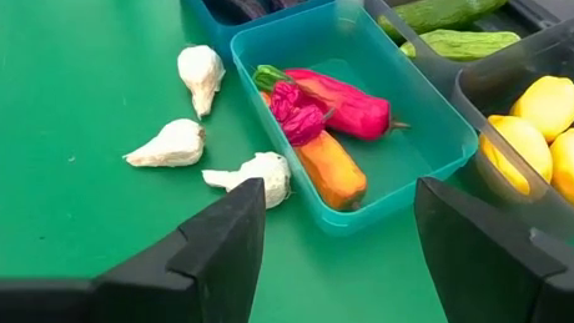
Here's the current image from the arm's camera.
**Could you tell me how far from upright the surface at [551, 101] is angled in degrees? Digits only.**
80

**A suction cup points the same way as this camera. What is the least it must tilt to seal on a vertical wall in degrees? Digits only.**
59

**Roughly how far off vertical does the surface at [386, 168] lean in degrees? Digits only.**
89

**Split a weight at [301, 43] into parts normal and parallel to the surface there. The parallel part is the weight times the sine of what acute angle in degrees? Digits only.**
84

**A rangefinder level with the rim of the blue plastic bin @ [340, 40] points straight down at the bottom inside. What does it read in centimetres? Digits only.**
6.1

